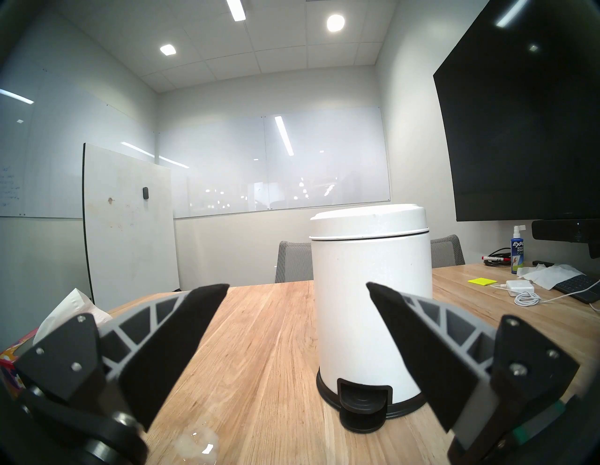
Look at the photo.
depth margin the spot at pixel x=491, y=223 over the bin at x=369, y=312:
0.88 meters
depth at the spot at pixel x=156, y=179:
2.46 meters
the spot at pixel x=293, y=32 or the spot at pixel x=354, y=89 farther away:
the spot at pixel x=354, y=89
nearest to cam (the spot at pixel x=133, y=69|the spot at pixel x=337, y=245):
the spot at pixel x=337, y=245
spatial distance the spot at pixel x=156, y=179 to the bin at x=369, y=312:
2.84 meters
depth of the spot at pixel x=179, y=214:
2.95 meters
